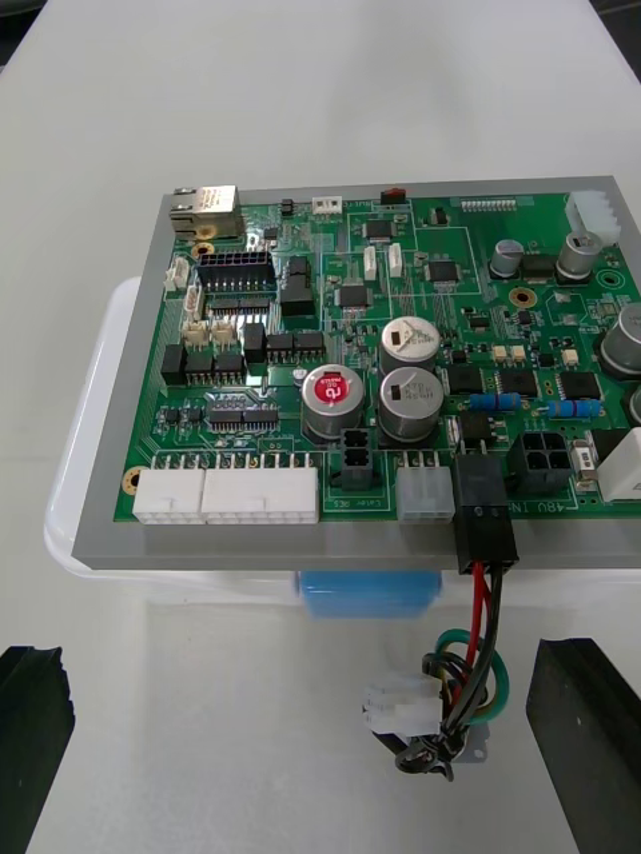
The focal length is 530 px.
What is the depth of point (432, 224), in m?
0.207
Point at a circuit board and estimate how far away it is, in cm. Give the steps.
Position in the image: (537, 336)
Edge pixels: (149, 359), (598, 354)
Apparent span = sqrt((598 - 149)^2 + (359 - 354)^2) = 449 px
Actual span: about 15.0 cm
Distance from the camera = focal length * actual span / apparent span = 530 * 15.0 / 449 = 17.7 cm
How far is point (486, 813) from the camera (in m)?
0.232
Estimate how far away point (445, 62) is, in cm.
57.7
